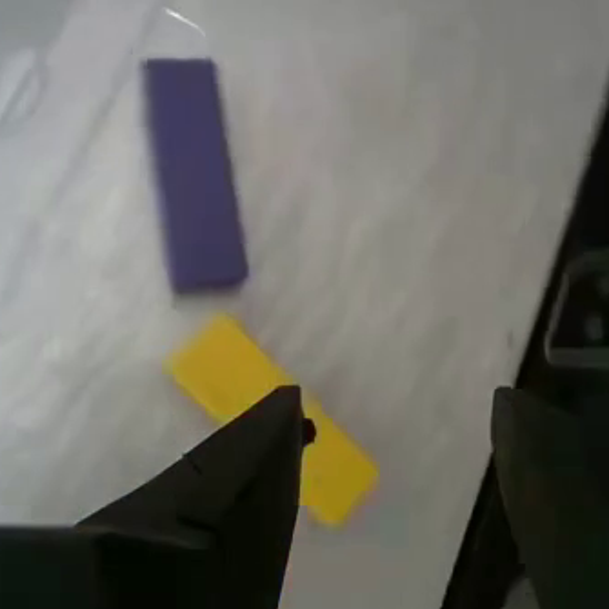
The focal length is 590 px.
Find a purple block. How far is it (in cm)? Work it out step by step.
Position in the image: (186, 124)
Endpoints: (178, 60), (210, 288)
Size in pixels = √((210 − 178)² + (288 − 60)²) = 230 px
True size ≈ 8.1 cm
Distance from the camera = focal length × true size ÷ size in pixels = 590 × 8.1 ÷ 230 = 20.8 cm
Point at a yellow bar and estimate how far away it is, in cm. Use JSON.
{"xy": [222, 369], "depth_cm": 19.2}
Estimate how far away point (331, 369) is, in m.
0.222
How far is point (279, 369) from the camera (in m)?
0.199
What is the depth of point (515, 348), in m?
0.250
